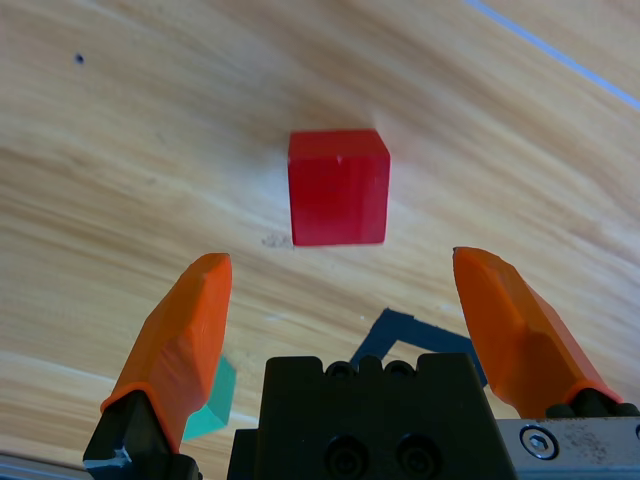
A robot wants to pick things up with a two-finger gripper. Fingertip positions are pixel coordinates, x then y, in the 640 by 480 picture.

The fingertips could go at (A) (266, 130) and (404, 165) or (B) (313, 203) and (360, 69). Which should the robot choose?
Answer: A

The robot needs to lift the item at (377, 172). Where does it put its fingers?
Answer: [[267, 179], [398, 176]]

